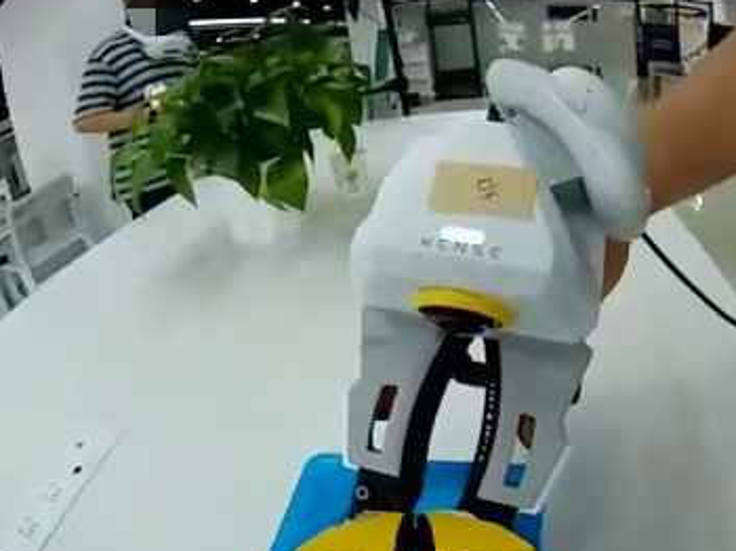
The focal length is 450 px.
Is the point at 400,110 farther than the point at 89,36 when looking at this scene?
No

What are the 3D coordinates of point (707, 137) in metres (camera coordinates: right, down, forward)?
(0.158, -0.070, 0.158)

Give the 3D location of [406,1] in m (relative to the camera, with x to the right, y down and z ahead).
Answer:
(0.469, -4.063, 5.648)

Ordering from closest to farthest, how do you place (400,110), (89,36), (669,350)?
(669,350) < (400,110) < (89,36)

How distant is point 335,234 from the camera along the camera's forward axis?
2.145 feet

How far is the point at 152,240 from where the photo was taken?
0.849 metres

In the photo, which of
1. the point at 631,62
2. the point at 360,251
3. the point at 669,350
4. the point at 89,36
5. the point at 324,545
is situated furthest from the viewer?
the point at 631,62

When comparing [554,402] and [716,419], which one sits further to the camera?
[716,419]

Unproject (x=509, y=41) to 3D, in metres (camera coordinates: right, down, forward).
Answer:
(1.928, -3.405, 5.507)

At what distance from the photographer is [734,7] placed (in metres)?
3.665

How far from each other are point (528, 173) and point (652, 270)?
1.373 ft

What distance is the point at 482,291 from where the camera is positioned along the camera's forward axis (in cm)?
9.9

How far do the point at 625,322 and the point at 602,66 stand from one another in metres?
6.439

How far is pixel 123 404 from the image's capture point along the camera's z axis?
0.378m

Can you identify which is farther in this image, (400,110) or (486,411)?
(400,110)

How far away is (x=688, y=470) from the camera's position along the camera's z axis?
205mm

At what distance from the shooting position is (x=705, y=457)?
0.683ft

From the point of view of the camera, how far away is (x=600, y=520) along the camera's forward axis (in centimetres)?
19.8

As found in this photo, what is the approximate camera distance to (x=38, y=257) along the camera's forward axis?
6.188ft

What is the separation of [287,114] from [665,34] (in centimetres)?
641.8

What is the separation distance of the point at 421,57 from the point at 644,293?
646.5 cm

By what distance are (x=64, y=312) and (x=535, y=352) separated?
0.751m

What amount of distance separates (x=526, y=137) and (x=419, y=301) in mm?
51
